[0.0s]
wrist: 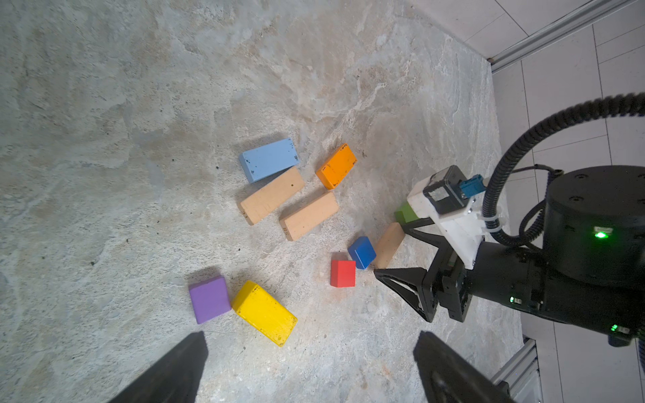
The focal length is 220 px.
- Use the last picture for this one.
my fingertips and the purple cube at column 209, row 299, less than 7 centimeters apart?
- Nope
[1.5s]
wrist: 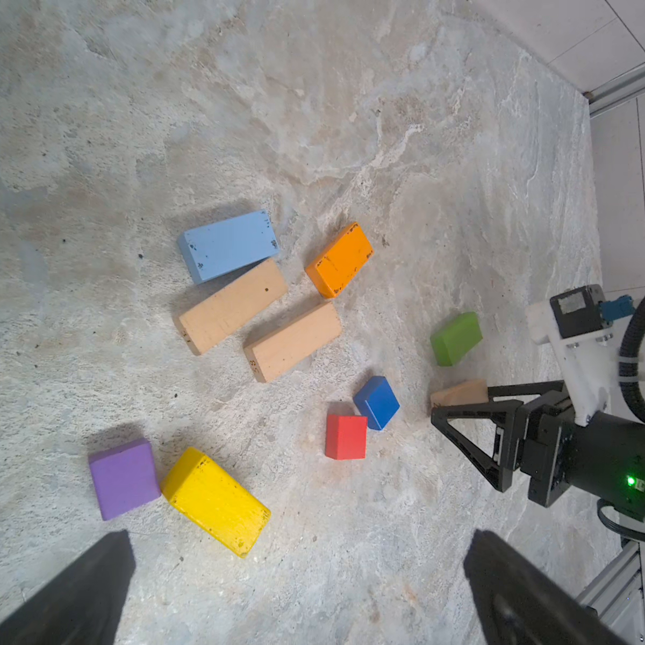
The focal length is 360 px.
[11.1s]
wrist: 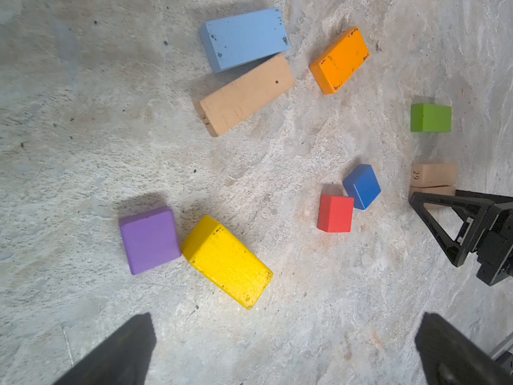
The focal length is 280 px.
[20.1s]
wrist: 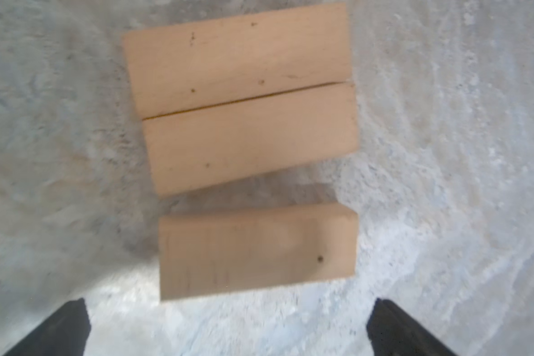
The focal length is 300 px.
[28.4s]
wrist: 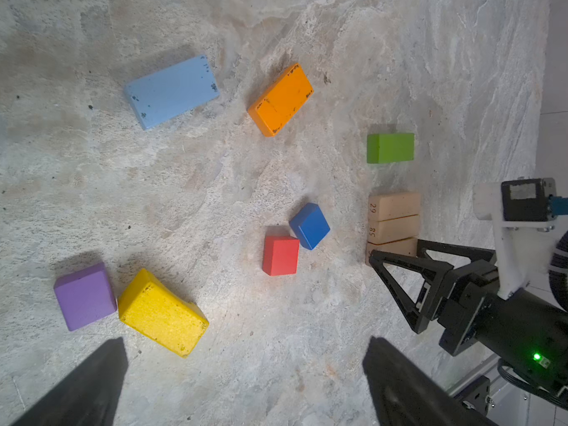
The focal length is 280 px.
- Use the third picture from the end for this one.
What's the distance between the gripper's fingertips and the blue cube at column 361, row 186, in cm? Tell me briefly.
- I'd put it at 19.1 centimeters.
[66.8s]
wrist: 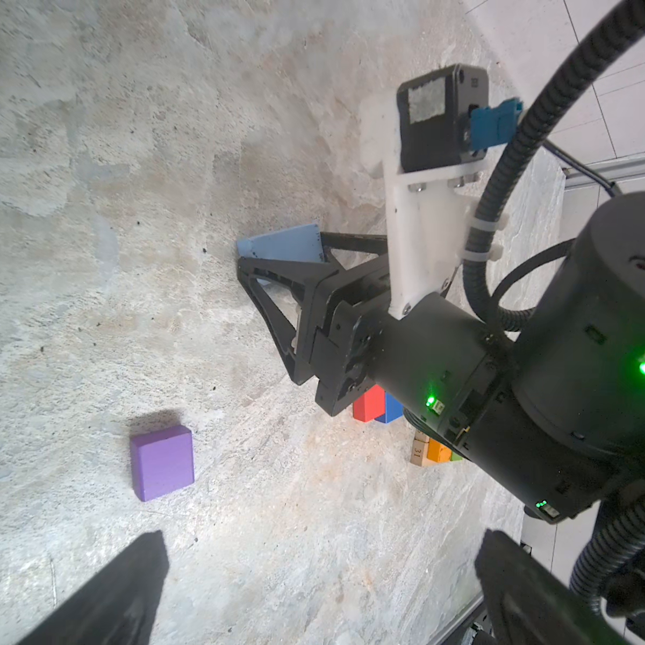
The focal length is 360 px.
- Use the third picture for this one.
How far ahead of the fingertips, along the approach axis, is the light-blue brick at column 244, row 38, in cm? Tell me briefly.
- About 15.2 centimeters along the axis.
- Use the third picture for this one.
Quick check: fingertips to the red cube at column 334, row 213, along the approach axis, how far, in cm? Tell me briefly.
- Estimated 14.5 centimeters.
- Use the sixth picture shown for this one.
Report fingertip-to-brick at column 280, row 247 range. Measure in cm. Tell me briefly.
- approx 18.1 centimeters
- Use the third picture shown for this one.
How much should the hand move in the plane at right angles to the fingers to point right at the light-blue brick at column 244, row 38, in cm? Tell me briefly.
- The offset is 2.6 centimeters left and 7.3 centimeters up.
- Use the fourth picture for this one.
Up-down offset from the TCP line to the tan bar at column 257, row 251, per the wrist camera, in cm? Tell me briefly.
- The tan bar at column 257, row 251 is 0.6 centimeters up.
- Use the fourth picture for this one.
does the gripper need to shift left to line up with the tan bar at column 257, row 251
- Nope
